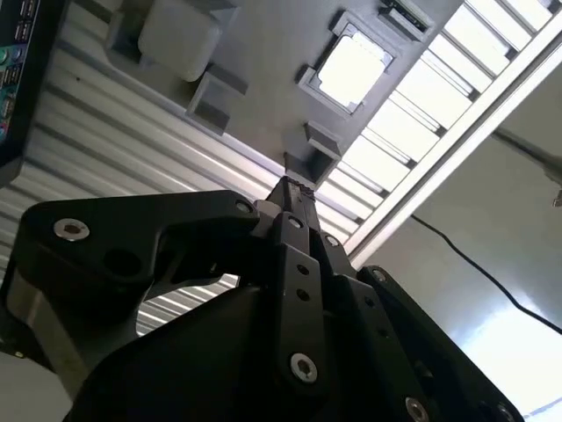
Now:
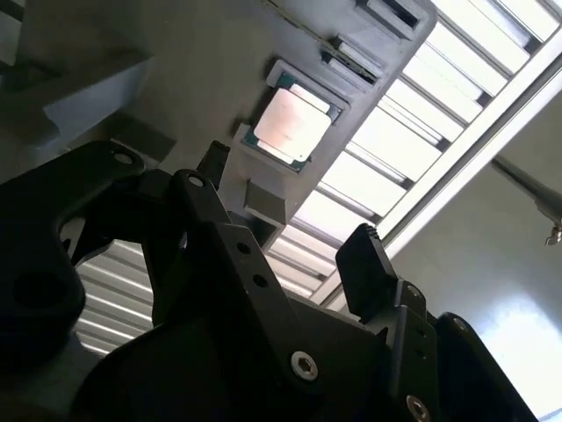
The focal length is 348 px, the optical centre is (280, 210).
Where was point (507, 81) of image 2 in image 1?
[531, 37]
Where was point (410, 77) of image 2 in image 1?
[450, 33]
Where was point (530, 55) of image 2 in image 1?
[552, 15]
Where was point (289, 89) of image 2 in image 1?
[352, 37]
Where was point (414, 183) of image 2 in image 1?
[446, 131]
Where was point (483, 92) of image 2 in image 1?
[510, 48]
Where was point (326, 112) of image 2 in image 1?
[380, 59]
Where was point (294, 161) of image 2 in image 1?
[350, 103]
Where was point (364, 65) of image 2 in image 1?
[417, 16]
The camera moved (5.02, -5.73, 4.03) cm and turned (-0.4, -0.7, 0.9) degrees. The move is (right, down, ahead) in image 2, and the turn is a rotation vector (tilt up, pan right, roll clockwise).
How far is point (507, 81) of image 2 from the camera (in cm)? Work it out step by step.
In image 1: (531, 37)
Lens distortion: small
With the camera's turn undone = (531, 37) rotated by (0.4, 0.7, -0.9) degrees = (536, 28)
Parallax in y = 28 - 81 = -53 px
Pixels from centre = 28 - 210 = -182 px
Depth = (focal length * move down - pixels from centre * move ahead) / parallax = (348 * (-5.73) - (-182) * 4.03) / (-53) = (-1994.04 - (-733.46)) / (-53) = -1260.58 / (-53) = 23.8 cm
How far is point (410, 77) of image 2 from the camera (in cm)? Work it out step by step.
In image 1: (450, 33)
Lens distortion: small
With the camera's turn undone = (450, 33) rotated by (0.4, 0.7, -0.9) degrees = (453, 26)
Parallax in y = 26 - 77 = -51 px
Pixels from centre = 26 - 210 = -184 px
Depth = (focal length * move down - pixels from centre * move ahead) / parallax = (348 * (-5.73) - (-184) * 4.03) / (-51) = (-1994.04 - (-741.52)) / (-51) = -1252.52 / (-51) = 24.6 cm
